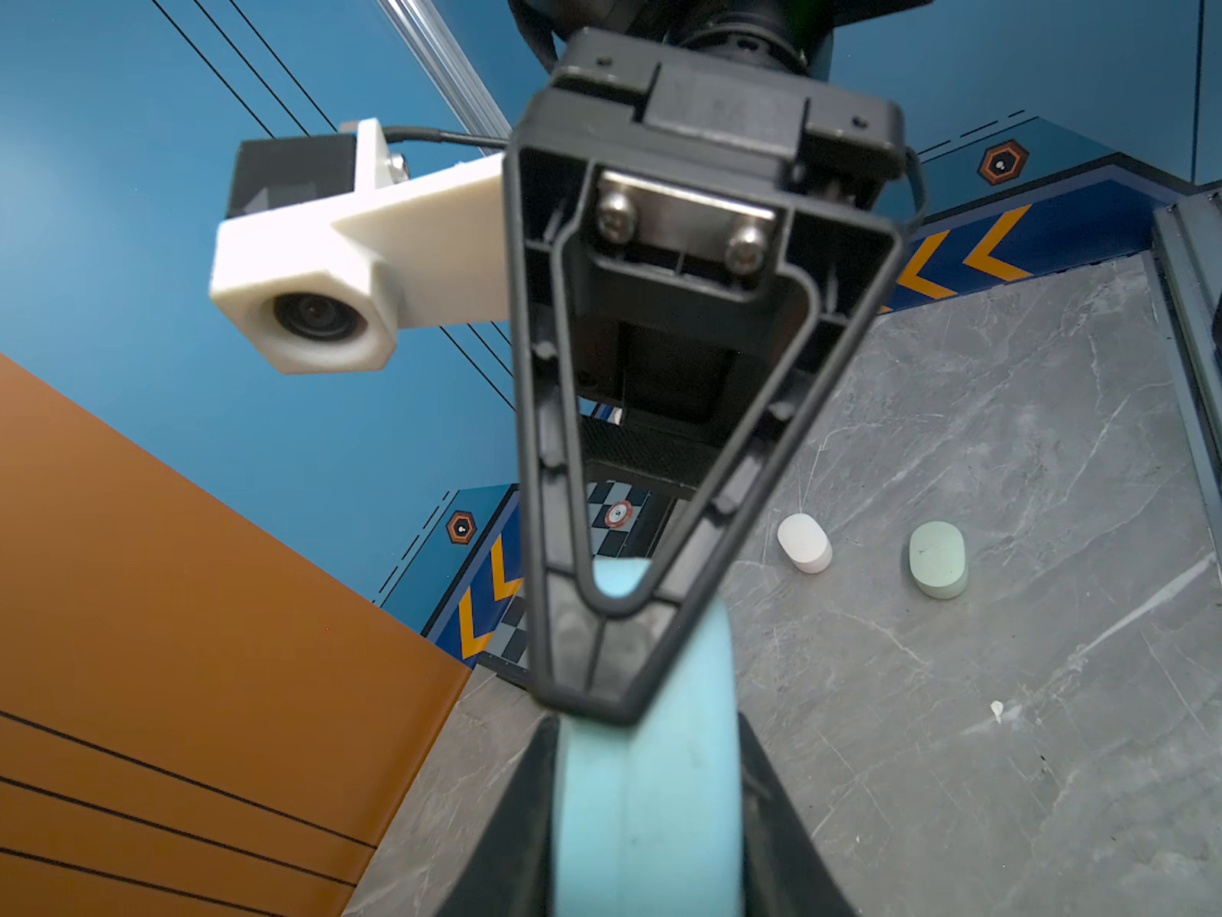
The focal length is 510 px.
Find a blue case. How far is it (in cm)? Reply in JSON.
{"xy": [650, 841], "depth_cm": 6.4}
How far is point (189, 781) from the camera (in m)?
0.486
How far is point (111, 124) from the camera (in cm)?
48.6
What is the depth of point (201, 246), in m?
0.529
